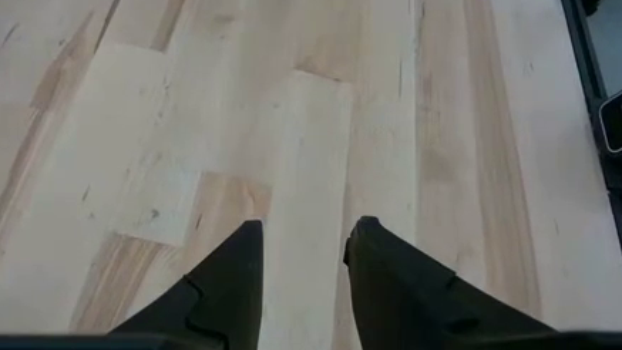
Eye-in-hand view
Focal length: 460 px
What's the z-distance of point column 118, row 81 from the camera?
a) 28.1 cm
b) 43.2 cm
a
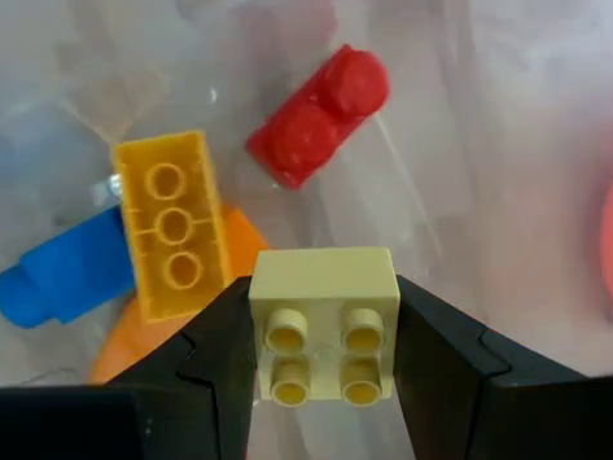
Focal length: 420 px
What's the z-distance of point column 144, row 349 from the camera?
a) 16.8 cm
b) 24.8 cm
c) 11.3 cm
a
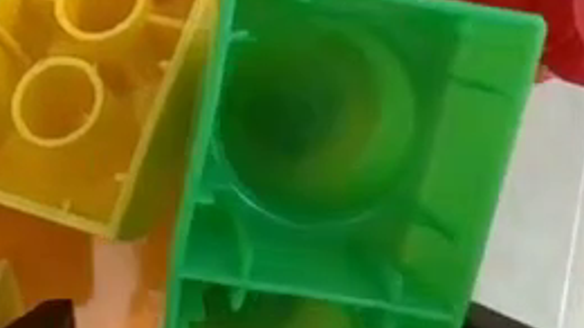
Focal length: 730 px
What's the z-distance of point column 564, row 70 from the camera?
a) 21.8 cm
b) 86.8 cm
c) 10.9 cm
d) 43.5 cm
c
